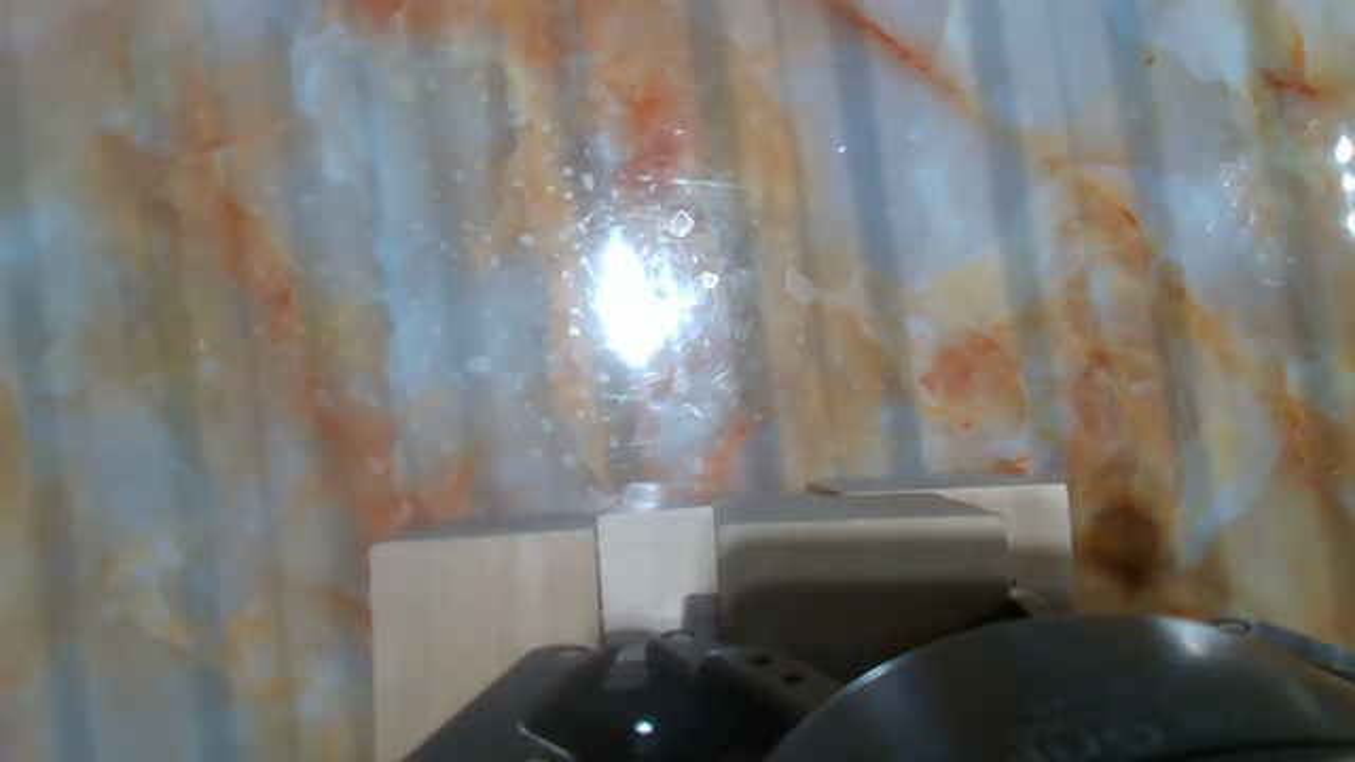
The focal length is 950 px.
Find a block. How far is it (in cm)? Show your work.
Position in the image: (488, 583)
Edges: (373, 644), (597, 629)
Apparent size = √((597 - 373)² + (644 - 629)²) = 225 px
Physical size ≈ 5.8 cm
Depth = focal length · physical size / apparent size = 950 · 5.8 / 225 = 24.5 cm
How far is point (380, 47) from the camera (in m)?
0.312
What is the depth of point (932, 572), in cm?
18.0
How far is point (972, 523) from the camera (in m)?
0.180
